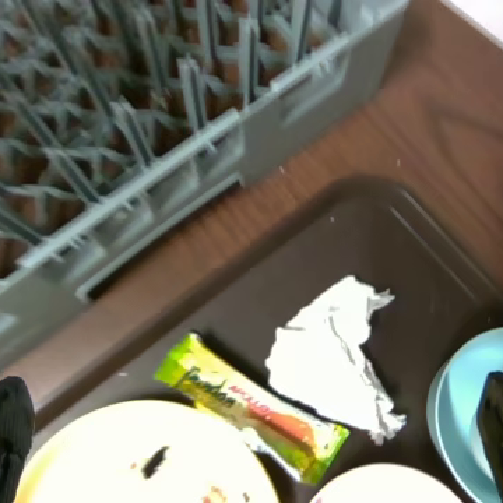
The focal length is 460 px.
Moving the grey dish rack at (x=31, y=126) over to the green-and-yellow wrapper at (x=301, y=438) requires a horizontal shift in the frame to the right.
Vertical direction of the grey dish rack at (x=31, y=126) from the green-and-yellow wrapper at (x=301, y=438) in the frame: up
